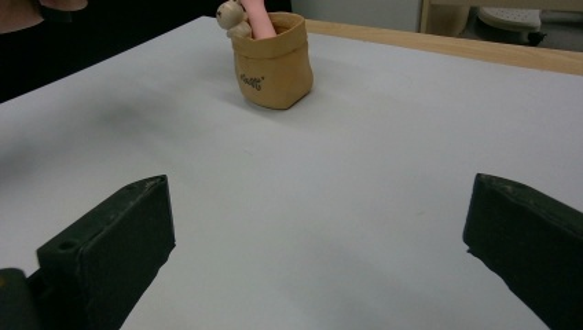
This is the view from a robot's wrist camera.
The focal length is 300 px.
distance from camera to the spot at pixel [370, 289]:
6.5 in
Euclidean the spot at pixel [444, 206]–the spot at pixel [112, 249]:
7.5 in
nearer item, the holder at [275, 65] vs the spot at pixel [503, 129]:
the spot at pixel [503, 129]
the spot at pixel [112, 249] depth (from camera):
2.5 in
